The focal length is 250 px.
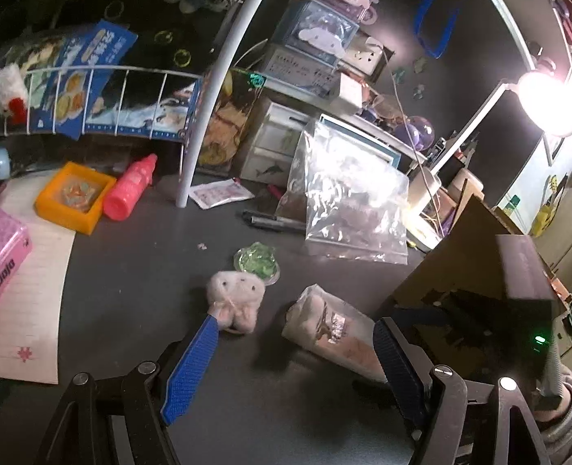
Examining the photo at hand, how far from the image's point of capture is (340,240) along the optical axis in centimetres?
31.6

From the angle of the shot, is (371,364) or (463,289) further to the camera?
(463,289)

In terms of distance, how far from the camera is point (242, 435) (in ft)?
0.390

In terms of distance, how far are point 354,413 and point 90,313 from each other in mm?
219

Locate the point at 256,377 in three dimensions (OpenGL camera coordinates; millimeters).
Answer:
(-22, -103, -157)

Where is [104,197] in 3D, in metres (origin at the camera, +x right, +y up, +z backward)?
(-0.172, 0.037, -0.192)

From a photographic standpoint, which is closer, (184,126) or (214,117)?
(184,126)

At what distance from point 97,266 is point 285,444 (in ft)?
0.648

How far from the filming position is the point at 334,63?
0.963 ft

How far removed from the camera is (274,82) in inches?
11.50

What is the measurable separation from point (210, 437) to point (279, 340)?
0.320ft

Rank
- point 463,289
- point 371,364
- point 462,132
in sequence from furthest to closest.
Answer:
point 462,132
point 463,289
point 371,364

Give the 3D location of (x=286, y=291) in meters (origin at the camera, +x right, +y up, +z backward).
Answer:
(0.001, -0.056, -0.235)

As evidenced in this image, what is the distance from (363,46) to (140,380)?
2.015ft

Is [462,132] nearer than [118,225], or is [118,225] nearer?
[118,225]

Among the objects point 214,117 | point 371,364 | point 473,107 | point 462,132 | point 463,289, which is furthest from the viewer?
point 473,107

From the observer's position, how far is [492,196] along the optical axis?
0.551m

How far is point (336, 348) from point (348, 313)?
0.150ft

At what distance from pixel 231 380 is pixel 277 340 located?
54mm

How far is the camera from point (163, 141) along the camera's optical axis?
300 mm

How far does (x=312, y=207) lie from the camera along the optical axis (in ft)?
0.957

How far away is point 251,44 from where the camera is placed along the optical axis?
28.2 cm

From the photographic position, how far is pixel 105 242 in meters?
0.185
